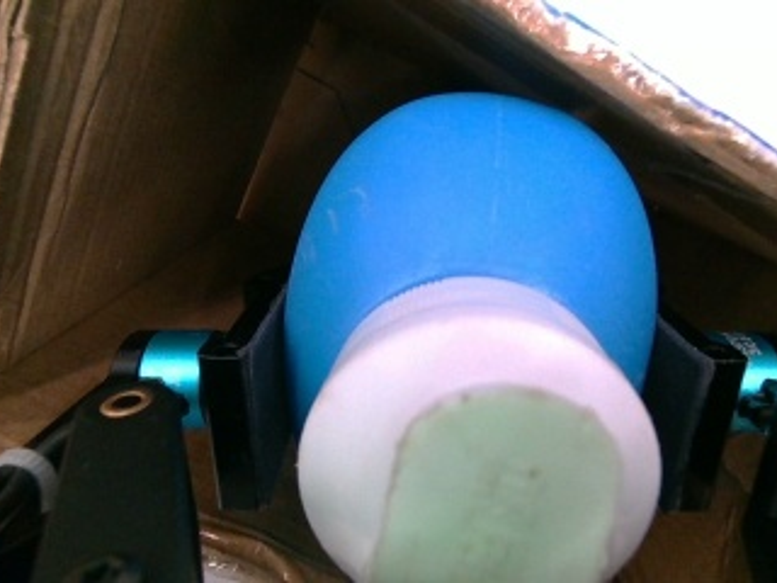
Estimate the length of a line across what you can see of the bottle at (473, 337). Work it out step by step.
Physical size ≈ 6.0 cm
Edge pixels: (288, 342), (652, 333)
Size in the image = √((652 − 288)² + (342 − 333)²) = 364 px
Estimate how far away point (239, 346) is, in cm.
7.7
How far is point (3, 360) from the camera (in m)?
0.094
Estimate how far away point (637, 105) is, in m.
0.061
